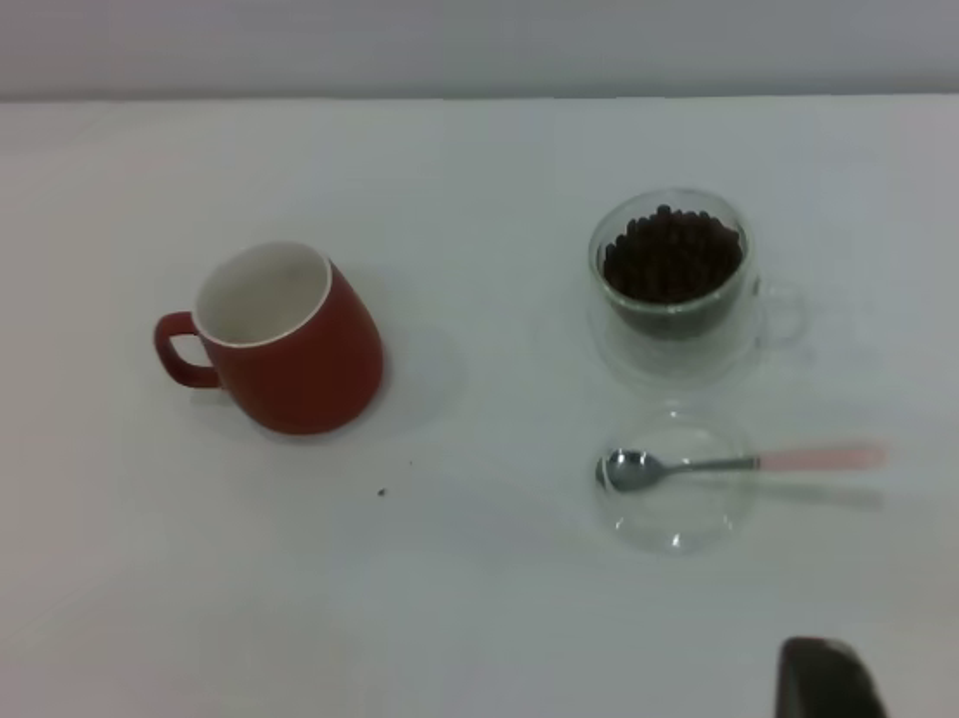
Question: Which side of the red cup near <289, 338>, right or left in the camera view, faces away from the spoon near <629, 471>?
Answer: left

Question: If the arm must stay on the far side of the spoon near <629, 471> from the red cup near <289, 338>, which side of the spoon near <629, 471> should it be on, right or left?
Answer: right

